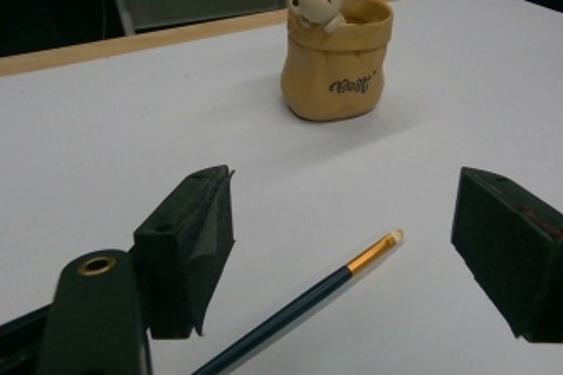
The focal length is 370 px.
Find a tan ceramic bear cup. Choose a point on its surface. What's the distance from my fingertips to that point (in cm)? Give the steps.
Where the fingertips would meet: pixel (338, 199), depth: about 11.4 cm
Tan ceramic bear cup: pixel (333, 76), depth: about 26.6 cm
Ahead = object depth - fingertip depth = 26.6 - 11.4 = 15.2 cm
Right of the fingertips: about 0.9 cm
Down from the fingertips: about -7.9 cm
Straight-line distance = sqrt(ahead^2 + right^2 + down^2) = sqrt(15.2^2 + 0.9^2 + (-7.9)^2) = 17.2 cm
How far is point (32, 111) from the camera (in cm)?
28.9
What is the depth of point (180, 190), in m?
0.085
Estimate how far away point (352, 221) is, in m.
0.220
